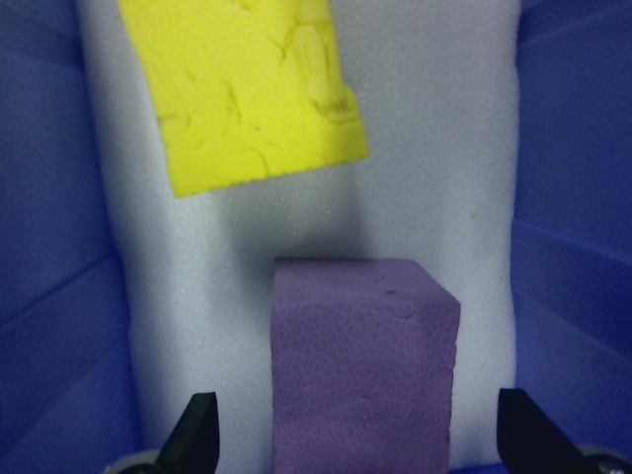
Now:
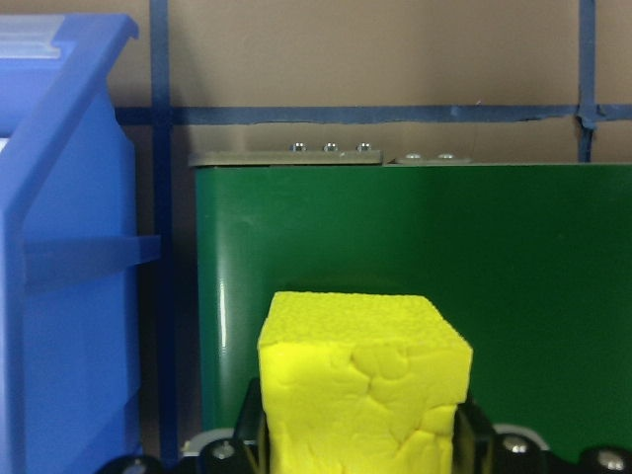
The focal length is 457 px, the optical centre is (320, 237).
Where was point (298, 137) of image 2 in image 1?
out of view
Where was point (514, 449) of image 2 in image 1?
on the gripper
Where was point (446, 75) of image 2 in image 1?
out of view
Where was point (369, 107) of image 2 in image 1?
out of view
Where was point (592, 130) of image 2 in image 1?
out of view
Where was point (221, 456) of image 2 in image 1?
on the gripper
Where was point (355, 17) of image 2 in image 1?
out of view
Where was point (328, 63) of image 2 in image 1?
out of view
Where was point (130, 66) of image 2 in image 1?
out of view
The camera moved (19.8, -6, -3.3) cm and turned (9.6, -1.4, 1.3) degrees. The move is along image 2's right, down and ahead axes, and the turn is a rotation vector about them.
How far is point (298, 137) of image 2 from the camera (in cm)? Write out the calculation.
Match in image 1: out of view, so can't triangulate
Depth by eye ≈ 25.3 cm
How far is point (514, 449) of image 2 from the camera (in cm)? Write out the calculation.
Match in image 1: it moves with the camera, so can't triangulate
Depth by eye ≈ 10.9 cm
